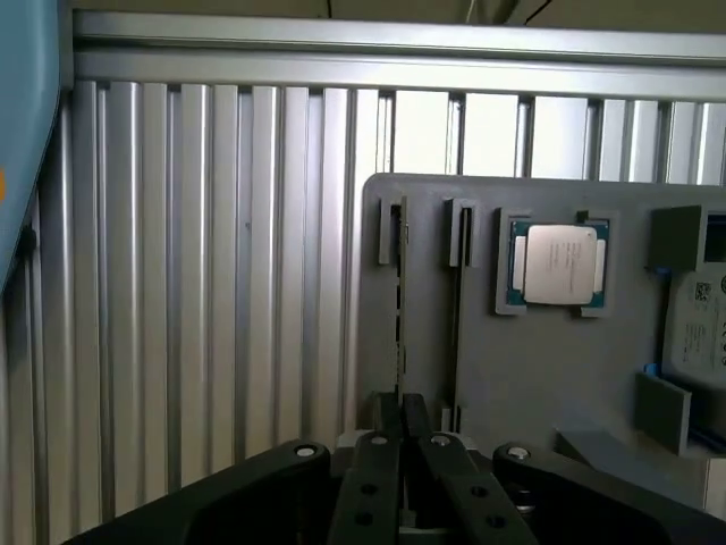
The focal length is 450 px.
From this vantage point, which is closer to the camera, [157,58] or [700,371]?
[700,371]

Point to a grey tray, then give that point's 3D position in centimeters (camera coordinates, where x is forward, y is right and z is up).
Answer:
(498, 375), at (25.4, 7.8, -5.6)

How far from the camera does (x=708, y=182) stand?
0.255 meters

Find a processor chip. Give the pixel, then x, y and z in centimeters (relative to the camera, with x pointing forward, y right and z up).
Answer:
[558,263], at (23.7, 10.5, 0.7)

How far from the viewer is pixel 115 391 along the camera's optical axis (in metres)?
0.261

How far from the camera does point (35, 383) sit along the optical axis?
0.263m

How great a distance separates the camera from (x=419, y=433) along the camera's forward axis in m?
0.117

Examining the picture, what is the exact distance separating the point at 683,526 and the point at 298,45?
0.260m

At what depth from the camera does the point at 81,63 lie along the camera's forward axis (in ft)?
0.813

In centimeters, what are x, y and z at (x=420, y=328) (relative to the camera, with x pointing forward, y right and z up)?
(25.2, 3.3, -2.9)

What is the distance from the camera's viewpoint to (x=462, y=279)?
226 millimetres

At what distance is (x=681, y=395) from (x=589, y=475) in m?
0.172

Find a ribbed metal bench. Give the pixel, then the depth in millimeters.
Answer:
[203,285], 258 millimeters

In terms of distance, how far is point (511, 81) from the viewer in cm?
25.1

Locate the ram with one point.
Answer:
(399, 296)

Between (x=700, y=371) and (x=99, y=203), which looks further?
(x=99, y=203)

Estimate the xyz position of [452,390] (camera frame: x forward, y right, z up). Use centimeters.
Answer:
(24.8, 5.0, -6.2)

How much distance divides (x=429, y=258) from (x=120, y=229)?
17.8 centimetres

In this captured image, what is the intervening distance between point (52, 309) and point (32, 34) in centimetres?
14.5

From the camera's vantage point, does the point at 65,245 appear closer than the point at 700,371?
No

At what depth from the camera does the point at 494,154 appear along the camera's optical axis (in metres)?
0.253
